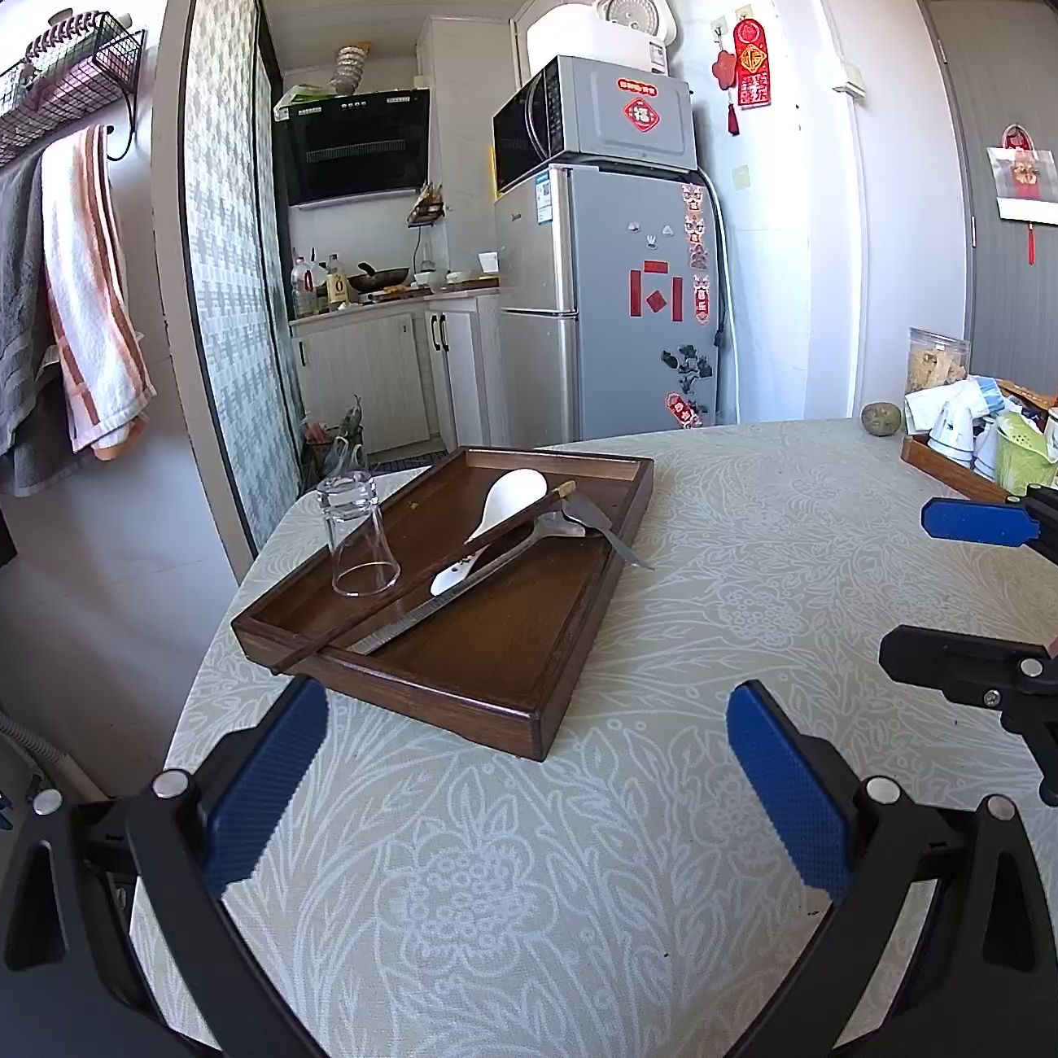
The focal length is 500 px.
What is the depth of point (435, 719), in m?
0.199
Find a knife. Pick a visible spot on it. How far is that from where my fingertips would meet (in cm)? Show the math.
Where the fingertips would meet: at (522, 668), depth ≈ 13.1 cm
Knife: at (579, 504), depth ≈ 33.9 cm
Forward = object depth - fingertip depth = 33.9 - 13.1 = 20.8 cm
Right of the fingertips ≈ 3.8 cm
Down from the fingertips ≈ -5.7 cm
Total distance = √(forward² + right² + down²) = √(20.8² + 3.8² + (-5.7)²) = 21.9 cm
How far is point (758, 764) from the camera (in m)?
0.089
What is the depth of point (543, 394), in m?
1.070
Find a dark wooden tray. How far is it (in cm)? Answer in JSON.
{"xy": [488, 670], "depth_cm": 23.2}
